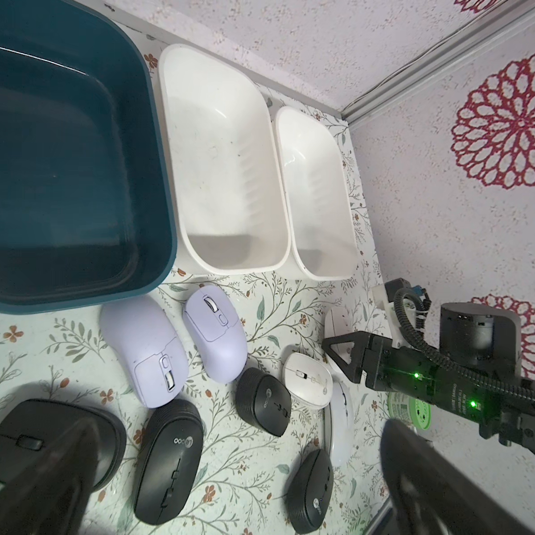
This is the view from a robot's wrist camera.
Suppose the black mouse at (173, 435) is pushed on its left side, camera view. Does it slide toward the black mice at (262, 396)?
Yes.
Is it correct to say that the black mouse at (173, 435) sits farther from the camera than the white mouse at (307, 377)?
No.
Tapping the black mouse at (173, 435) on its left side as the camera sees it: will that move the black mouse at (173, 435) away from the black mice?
No.
